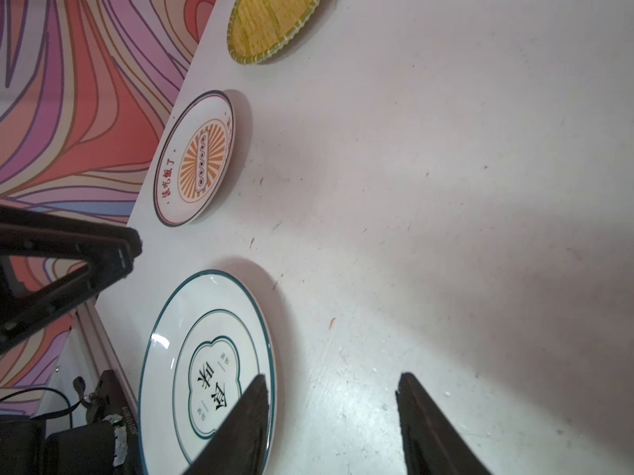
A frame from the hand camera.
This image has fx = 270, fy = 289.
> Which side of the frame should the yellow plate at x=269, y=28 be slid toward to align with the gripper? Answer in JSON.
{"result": "right"}
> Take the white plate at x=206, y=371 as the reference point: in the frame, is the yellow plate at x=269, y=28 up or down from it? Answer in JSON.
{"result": "up"}
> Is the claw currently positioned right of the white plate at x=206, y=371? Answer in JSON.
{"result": true}
